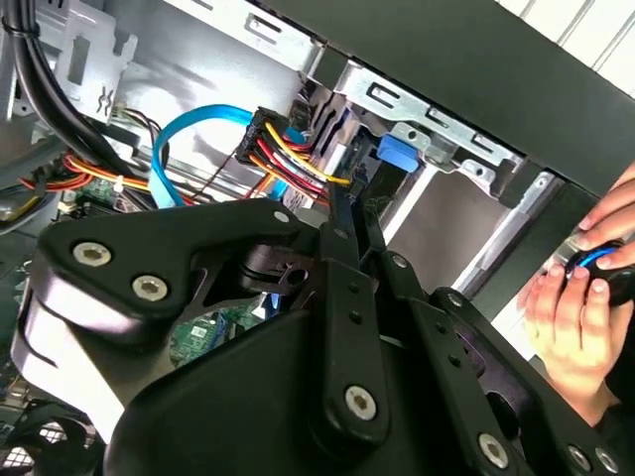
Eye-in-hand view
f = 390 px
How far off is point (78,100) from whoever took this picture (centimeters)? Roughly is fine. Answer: The camera is 23 centimeters from point (78,100).
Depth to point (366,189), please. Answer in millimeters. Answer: Estimated at 168 millimeters.
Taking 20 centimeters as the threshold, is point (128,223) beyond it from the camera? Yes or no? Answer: no
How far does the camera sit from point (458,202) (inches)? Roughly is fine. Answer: Looks like 10 inches.
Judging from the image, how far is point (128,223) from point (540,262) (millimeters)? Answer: 170 millimeters
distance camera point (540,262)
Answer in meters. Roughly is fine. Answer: Point (540,262) sits about 0.18 meters away.
